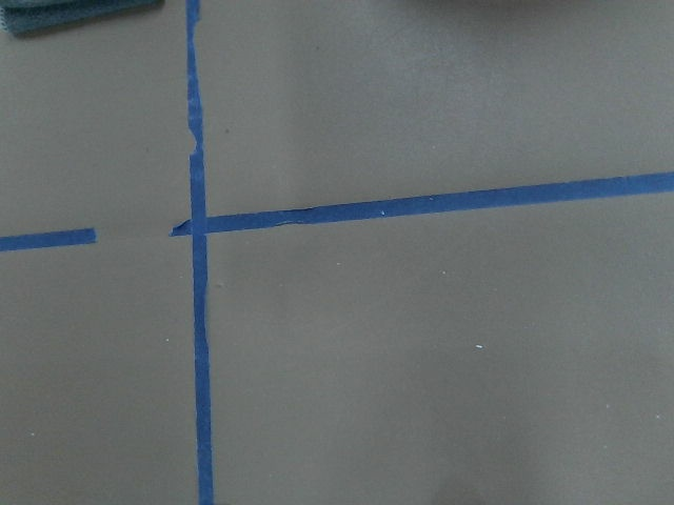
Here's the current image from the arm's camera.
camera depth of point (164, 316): 0.300 meters
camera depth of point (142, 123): 0.312 meters
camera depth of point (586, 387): 0.250 meters
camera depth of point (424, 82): 0.278 meters
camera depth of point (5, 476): 0.315 meters
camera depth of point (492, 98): 0.270 meters
